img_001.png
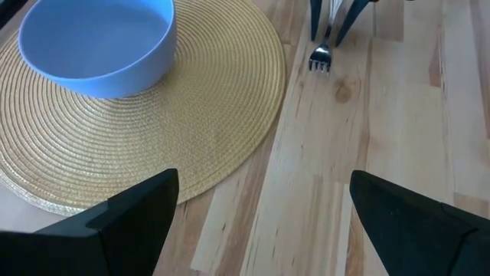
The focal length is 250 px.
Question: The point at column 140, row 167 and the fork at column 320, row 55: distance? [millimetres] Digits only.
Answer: 253

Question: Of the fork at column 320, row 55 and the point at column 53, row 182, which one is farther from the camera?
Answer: fork at column 320, row 55

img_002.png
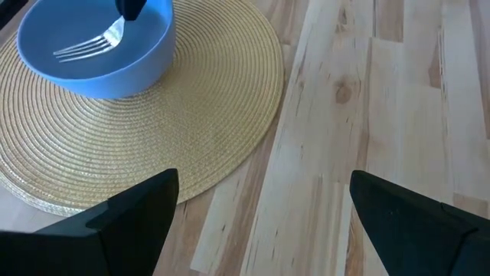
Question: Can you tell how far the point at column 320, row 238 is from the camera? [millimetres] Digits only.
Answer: 231

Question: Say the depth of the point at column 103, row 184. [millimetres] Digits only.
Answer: 251

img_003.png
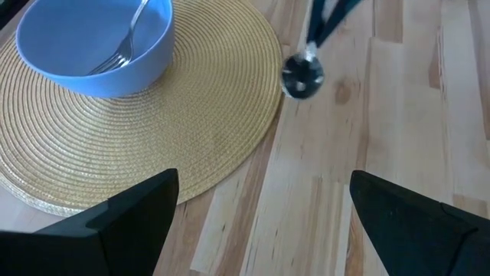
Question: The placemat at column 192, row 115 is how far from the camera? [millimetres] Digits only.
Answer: 286

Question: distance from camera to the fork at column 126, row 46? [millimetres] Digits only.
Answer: 305

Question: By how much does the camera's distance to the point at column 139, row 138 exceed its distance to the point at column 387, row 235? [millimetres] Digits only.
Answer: 191

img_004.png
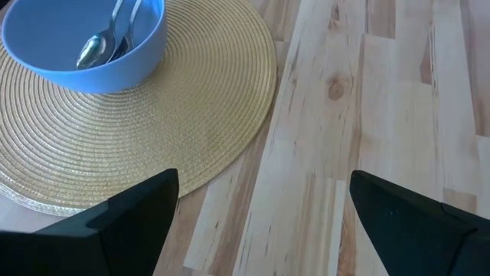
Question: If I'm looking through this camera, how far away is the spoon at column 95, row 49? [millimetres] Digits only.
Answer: 274

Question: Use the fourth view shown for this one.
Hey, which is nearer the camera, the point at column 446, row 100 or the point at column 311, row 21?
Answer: point at column 446, row 100

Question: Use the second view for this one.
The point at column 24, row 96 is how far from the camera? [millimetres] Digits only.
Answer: 296

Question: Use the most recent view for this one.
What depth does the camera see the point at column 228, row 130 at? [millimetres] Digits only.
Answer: 275

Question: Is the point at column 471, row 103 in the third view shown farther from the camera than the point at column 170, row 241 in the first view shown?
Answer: yes

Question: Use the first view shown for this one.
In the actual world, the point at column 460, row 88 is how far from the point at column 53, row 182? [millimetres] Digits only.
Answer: 480

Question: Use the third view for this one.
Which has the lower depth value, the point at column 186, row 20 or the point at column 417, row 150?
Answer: point at column 417, row 150

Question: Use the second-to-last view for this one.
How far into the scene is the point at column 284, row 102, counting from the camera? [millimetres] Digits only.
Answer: 296

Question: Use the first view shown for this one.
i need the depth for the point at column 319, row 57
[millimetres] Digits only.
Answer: 314

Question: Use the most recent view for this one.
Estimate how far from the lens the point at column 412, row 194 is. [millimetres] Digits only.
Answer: 81

